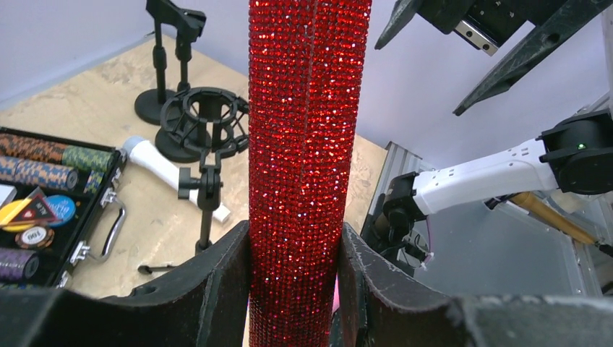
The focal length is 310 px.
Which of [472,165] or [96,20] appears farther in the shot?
[96,20]

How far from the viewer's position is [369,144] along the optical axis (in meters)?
0.828

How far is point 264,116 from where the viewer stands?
0.096 meters

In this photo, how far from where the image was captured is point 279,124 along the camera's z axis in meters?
0.094

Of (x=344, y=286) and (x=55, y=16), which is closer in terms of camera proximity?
(x=344, y=286)

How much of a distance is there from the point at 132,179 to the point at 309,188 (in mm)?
559

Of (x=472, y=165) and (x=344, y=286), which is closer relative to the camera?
(x=344, y=286)

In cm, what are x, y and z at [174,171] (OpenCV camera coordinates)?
(-24.5, -0.8, 55.5)

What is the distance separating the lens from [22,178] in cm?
46.4

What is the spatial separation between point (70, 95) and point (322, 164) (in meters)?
0.747

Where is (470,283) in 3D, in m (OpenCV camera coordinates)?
(0.328, 0.220, 0.636)

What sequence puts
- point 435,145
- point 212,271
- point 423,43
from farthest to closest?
point 435,145 > point 423,43 > point 212,271

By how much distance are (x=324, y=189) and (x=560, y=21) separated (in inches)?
9.52

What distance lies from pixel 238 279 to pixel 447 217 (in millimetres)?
723

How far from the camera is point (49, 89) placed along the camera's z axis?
24.66 inches

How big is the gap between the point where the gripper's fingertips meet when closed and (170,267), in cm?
41.6

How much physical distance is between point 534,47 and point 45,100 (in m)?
0.787

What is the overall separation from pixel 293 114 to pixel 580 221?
102.7 cm

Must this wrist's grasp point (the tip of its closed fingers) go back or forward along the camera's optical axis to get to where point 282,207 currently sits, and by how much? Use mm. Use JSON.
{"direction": "back", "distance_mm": 45}

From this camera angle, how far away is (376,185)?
0.742m

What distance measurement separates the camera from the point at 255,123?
0.100 m

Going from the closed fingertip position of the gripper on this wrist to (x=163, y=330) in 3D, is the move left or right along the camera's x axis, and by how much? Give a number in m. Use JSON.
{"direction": "left", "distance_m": 0.017}

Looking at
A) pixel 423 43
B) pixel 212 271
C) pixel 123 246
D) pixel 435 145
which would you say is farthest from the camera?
pixel 435 145

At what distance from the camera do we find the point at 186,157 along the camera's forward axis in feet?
1.994

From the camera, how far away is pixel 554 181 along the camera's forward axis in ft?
1.346

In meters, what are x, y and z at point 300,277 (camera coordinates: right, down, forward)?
(-0.004, 0.036, 0.112)

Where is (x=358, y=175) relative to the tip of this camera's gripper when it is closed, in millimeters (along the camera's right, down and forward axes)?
(120, -26, 596)
